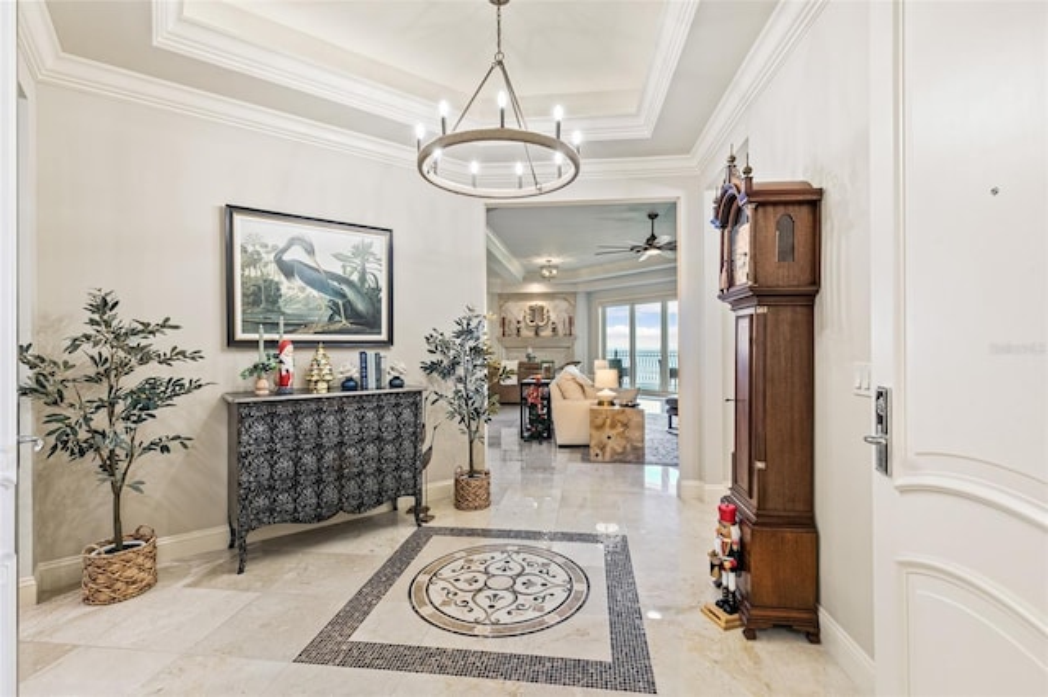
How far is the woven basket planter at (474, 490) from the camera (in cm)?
370.1
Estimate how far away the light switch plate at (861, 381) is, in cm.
175.6
